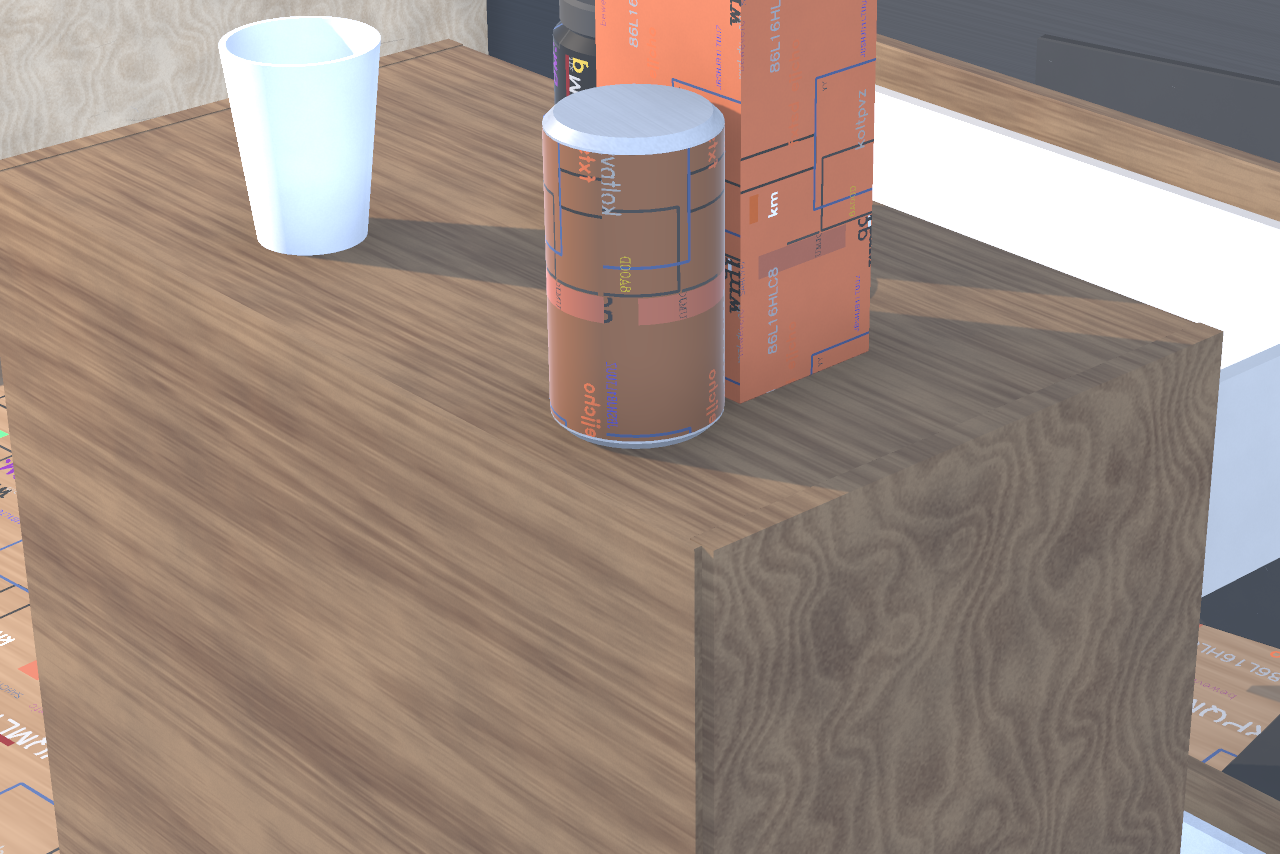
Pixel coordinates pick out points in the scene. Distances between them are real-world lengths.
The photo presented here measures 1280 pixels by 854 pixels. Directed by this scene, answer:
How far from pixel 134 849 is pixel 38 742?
0.29 metres

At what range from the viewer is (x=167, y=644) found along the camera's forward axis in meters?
1.33

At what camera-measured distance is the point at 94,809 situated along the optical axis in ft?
4.75

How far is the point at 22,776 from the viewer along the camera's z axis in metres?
1.67

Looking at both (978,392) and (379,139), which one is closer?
(978,392)

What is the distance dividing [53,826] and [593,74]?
638 millimetres

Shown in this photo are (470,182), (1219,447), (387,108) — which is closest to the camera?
(1219,447)

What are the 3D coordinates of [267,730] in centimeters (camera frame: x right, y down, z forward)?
(-16.6, 13.5, 127.9)

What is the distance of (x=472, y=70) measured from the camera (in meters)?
1.46

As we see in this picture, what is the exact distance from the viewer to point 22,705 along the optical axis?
173.9 cm

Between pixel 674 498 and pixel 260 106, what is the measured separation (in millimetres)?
292

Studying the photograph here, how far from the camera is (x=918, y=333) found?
1.16 m

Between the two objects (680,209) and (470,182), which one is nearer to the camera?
(680,209)

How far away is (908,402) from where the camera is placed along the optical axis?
1.10 m

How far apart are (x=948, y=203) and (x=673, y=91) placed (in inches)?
19.12

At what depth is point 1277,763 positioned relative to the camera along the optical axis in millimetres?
1645

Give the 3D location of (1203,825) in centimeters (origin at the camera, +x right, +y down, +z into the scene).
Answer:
(27.5, 19.4, 140.4)

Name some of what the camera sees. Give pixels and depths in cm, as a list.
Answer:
- cup (305, 127): 120.6 cm
